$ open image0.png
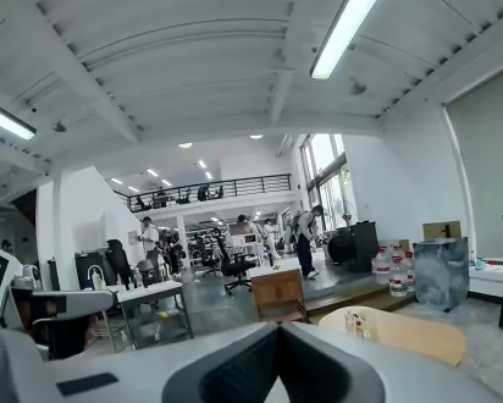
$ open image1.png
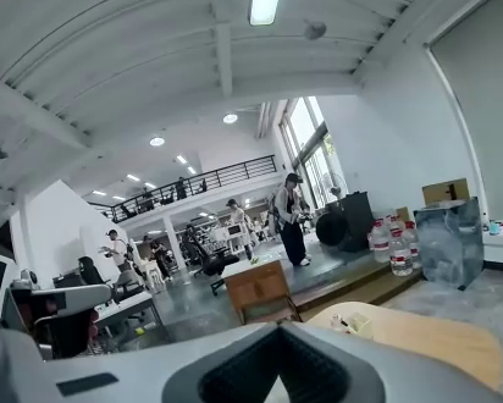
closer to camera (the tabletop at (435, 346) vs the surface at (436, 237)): the tabletop at (435, 346)
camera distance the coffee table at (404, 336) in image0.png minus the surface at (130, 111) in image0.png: -1.5m
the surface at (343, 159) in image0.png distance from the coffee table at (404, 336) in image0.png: 4.8m
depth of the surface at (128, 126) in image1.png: 2.1m
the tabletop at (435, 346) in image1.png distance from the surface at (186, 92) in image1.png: 3.1m
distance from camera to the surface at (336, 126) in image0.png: 2.7m
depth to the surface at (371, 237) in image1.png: 2.1m
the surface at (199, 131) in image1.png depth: 7.0m
